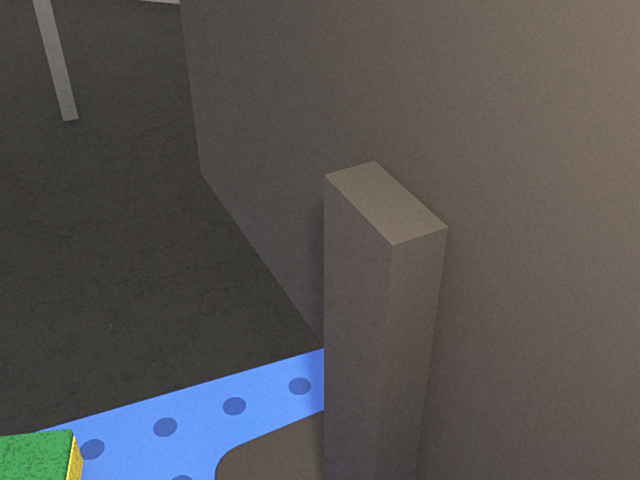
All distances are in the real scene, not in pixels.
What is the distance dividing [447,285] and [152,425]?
1.095 feet

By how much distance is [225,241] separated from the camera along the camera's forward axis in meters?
1.811

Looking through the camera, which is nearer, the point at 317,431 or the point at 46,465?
the point at 46,465

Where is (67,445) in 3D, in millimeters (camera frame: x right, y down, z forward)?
(-173, 140, 475)

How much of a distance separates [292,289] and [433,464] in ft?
0.537

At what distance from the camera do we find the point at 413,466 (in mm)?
360

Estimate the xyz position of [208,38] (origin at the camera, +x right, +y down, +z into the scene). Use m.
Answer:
(-0.076, -0.138, 0.475)

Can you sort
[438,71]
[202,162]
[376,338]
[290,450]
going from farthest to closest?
[202,162]
[290,450]
[376,338]
[438,71]

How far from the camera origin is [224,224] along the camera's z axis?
1.870m

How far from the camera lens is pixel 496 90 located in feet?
0.723

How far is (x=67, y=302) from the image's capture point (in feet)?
5.344

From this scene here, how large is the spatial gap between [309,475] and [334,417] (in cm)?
13.0

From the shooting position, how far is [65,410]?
1.380 m

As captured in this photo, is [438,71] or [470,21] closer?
[470,21]

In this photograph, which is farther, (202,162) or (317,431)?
(202,162)

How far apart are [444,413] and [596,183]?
0.157m

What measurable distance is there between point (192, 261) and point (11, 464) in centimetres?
129.2

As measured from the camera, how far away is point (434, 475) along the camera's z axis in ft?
1.138

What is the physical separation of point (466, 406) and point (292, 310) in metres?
1.317

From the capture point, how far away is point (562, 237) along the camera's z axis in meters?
0.212

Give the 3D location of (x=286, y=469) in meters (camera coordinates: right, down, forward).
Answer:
(-0.024, 0.162, 0.492)

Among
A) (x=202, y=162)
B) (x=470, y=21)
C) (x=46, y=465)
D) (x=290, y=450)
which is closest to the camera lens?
(x=470, y=21)

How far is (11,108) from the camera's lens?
94.90 inches
